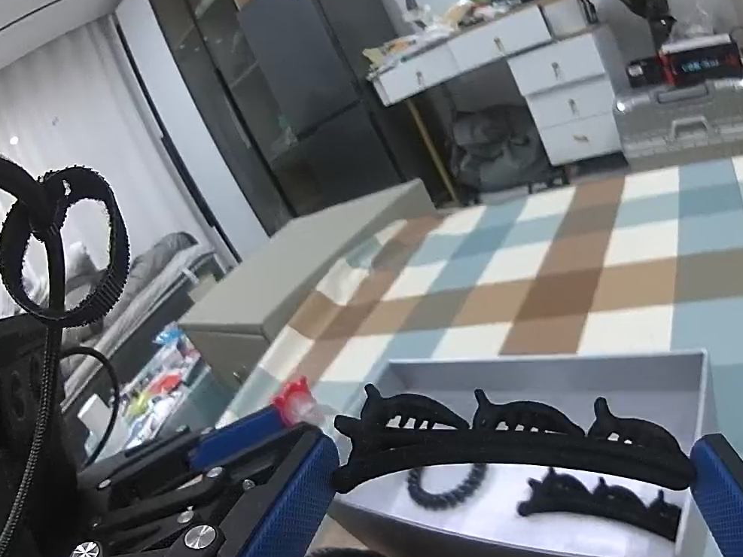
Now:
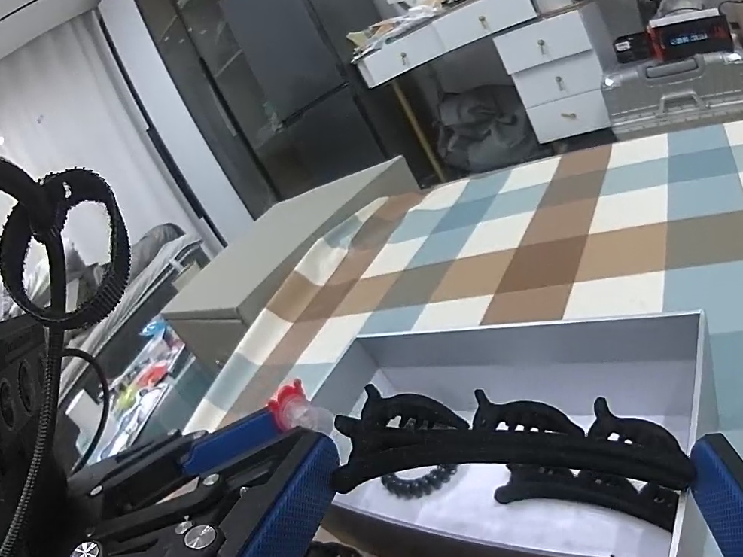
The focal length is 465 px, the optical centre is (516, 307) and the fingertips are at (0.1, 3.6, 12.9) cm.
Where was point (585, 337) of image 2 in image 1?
[598, 370]
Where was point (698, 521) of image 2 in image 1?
[700, 525]
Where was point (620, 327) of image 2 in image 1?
[631, 362]
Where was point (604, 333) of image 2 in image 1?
[616, 367]
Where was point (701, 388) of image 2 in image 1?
[704, 417]
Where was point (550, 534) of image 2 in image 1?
[566, 540]
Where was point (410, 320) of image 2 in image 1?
[432, 344]
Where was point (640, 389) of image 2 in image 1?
[648, 416]
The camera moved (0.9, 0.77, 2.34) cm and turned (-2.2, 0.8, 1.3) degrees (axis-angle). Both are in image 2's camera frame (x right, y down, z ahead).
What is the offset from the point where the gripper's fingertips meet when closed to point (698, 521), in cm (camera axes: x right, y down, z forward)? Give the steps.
Same point in image 1: (700, 525)
Lens distortion: too large to triangulate
Depth by eye: about 13.0 cm
Right of the camera: about 5.9 cm
Down from the camera: about 6.9 cm
From the fingertips = (right, down, depth) - fingertips = (5.9, 6.9, 13.0) - (0.1, 3.6, 12.9) = (5.8, 3.3, 0.1) cm
Between the fingers? no
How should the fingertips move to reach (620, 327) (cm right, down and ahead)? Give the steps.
Same point in image 1: (631, 362)
Lens distortion: too large to triangulate
Depth by eye: about 17.6 cm
Right of the camera = (x - centre x) * depth / focal length = (620 - 516) * 17.6 / 465 = 3.9 cm
Down from the camera = (y - centre y) * depth / focal length = (327 - 307) * 17.6 / 465 = 0.8 cm
From the fingertips = (right, down, depth) - fingertips = (3.9, 0.8, 17.6) - (0.1, 3.6, 12.9) = (3.8, -2.8, 4.7) cm
Between the fingers? no
